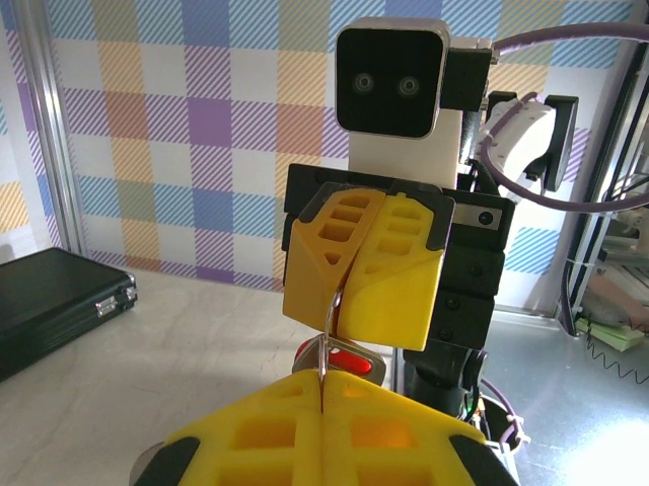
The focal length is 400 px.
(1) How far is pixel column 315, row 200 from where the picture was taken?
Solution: 146 millimetres
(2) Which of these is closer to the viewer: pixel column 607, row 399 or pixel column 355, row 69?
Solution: Pixel column 355, row 69
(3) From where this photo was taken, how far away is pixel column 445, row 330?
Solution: 175 millimetres
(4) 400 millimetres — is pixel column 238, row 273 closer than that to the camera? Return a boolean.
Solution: False
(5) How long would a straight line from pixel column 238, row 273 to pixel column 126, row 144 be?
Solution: 351 millimetres
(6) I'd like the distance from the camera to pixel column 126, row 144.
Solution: 807 millimetres
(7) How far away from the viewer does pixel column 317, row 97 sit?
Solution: 701 millimetres
